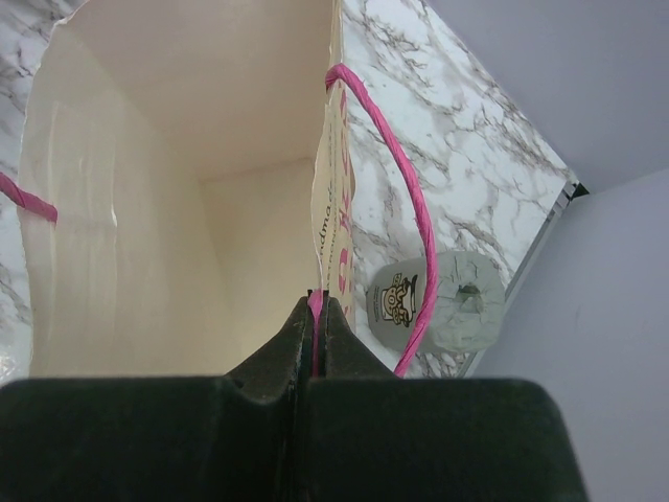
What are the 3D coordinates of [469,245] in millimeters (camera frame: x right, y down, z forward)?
(180, -11, 558)

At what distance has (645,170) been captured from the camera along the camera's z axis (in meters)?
0.596

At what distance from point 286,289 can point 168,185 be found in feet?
0.448

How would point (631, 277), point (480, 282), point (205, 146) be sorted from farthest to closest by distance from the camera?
1. point (631, 277)
2. point (480, 282)
3. point (205, 146)

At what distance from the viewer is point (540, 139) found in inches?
25.56

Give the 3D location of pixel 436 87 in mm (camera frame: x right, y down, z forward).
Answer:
(141, -236, 581)

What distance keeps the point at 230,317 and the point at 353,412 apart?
35.1cm

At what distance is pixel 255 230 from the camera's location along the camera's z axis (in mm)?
392

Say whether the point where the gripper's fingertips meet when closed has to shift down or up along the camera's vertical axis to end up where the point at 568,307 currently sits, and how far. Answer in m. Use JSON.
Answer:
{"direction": "down", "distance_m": 0.052}

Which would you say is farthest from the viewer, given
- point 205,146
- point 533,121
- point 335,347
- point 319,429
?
point 533,121

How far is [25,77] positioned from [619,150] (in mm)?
743

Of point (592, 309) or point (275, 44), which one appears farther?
point (592, 309)

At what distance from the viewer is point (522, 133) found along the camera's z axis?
2.080 feet

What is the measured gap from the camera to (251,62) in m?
0.243

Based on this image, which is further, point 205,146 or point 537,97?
point 537,97

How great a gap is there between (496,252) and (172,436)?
59.1 centimetres

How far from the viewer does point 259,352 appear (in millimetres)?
95

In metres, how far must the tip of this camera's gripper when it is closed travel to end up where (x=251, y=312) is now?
0.237

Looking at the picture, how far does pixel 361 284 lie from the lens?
1.594 ft

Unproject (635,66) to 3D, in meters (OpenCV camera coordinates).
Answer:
(0.372, -0.233, 0.507)

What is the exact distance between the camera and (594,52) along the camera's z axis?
0.524m

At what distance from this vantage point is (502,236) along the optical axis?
1.912 feet

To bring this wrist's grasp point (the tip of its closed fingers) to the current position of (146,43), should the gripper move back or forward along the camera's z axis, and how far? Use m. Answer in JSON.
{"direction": "forward", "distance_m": 0.062}

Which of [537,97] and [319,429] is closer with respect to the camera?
[319,429]

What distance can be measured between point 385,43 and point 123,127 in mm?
424

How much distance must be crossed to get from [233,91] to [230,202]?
14.2cm

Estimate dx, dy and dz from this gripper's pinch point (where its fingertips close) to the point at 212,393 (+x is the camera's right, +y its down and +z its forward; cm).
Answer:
(-0.5, -0.8, -11.4)
